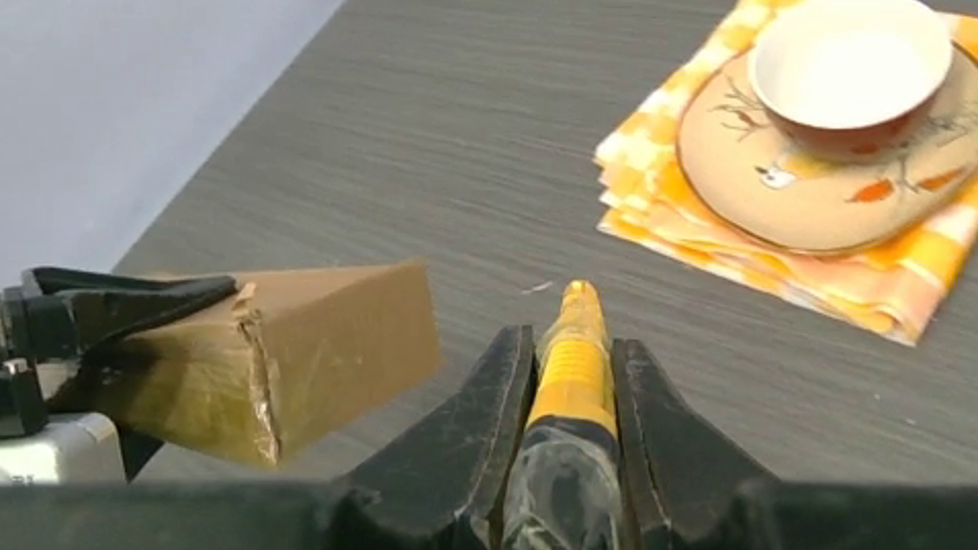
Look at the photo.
From one end to the other, the brown cardboard box at (269,371) is roughly 4.8 inches.
The brown cardboard box at (269,371) is approximately 2.3 inches in width.
